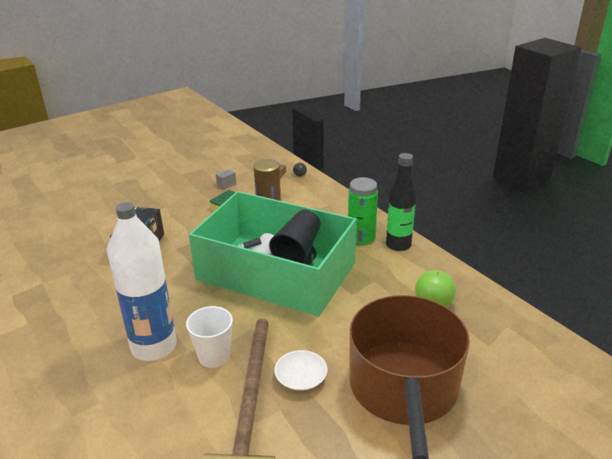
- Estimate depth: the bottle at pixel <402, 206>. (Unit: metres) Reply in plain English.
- In camera coordinates, the bottle at pixel <402, 206> has a depth of 1.36 m.
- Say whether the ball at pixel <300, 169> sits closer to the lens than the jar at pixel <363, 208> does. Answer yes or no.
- No
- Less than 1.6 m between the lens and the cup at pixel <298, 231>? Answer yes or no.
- Yes
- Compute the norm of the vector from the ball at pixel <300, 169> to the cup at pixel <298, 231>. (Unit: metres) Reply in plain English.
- Taking depth into account, the ball at pixel <300, 169> and the cup at pixel <298, 231> are 0.49 m apart.
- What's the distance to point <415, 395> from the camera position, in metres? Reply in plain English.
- Point <415, 395> has a depth from the camera of 0.90 m.
